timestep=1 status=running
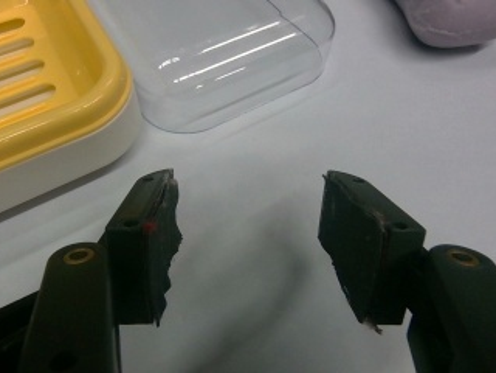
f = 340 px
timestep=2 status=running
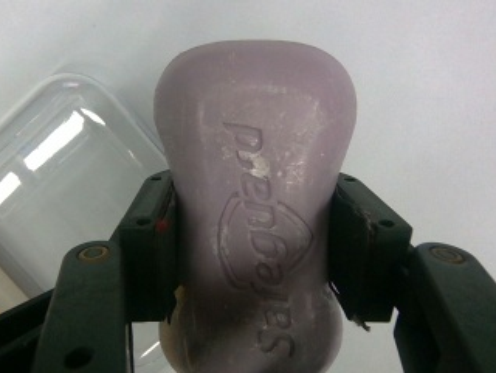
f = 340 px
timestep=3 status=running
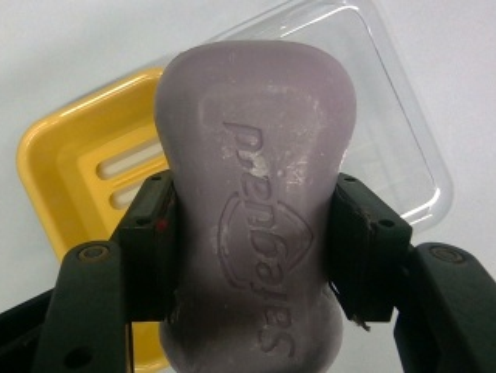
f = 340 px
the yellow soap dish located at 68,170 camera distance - 17 cm.
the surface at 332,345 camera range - 9 cm.
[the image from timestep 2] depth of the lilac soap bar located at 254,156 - 8 cm.
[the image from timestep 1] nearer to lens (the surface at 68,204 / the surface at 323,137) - The surface at 68,204.
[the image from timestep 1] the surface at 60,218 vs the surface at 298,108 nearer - The surface at 60,218.
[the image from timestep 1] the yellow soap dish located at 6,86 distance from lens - 14 cm.
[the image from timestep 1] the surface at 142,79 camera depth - 15 cm.
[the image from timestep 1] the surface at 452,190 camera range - 14 cm.
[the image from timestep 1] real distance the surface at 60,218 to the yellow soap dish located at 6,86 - 7 cm.
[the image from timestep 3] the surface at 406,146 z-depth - 19 cm.
